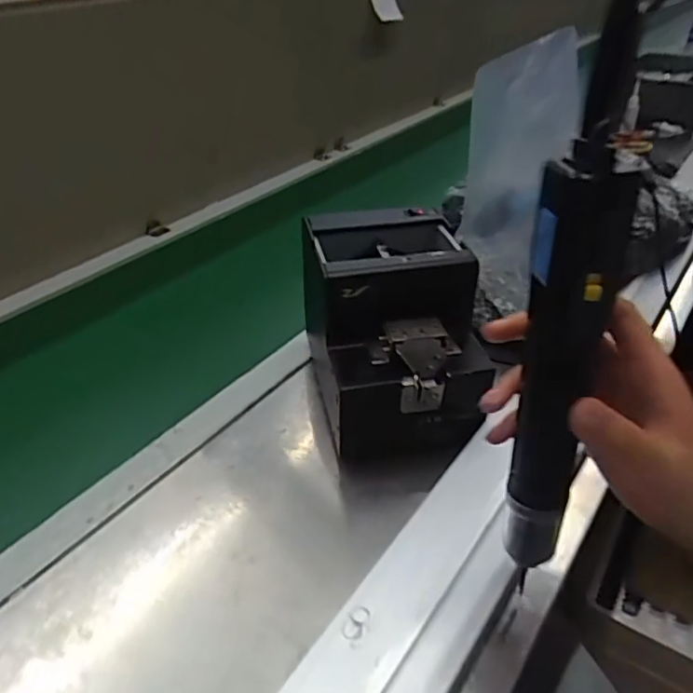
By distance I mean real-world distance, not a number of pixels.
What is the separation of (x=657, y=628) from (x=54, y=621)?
2.625ft

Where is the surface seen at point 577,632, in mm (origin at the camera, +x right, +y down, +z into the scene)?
(327, 406, 841)

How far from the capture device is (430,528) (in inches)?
16.36

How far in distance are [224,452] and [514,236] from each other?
386mm

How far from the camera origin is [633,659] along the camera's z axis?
0.843 metres

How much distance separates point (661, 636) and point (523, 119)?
721mm

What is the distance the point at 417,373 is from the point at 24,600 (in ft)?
1.046

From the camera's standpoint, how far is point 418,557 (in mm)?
395

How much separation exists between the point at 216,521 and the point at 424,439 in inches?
7.06

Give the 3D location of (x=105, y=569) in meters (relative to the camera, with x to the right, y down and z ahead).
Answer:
(-0.169, 0.157, 0.416)

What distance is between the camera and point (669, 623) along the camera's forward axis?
83.4cm

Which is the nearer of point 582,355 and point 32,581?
point 582,355

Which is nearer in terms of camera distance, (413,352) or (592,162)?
(592,162)

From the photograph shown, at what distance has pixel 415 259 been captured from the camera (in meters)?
0.478

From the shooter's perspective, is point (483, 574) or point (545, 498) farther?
point (483, 574)

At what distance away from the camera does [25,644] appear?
1.229 ft

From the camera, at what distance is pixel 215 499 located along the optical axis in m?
0.463

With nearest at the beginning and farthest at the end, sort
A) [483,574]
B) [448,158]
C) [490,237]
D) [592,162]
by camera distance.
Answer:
[592,162]
[483,574]
[490,237]
[448,158]

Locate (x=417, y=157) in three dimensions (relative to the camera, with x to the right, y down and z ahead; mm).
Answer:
(126, -334, 1049)

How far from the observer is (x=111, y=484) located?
476 mm

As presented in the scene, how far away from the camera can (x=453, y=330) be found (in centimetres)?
50.1

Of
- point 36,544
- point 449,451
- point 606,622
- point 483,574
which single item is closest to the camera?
point 483,574

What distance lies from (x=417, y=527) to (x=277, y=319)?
56.1cm
